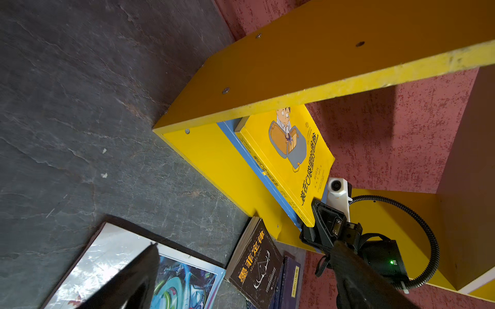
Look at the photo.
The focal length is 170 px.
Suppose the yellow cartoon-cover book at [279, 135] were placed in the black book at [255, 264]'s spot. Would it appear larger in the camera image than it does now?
no

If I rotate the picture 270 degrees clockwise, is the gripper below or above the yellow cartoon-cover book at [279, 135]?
below

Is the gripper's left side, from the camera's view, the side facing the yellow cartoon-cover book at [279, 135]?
no

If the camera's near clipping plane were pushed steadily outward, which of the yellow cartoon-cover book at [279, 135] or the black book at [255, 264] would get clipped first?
the yellow cartoon-cover book

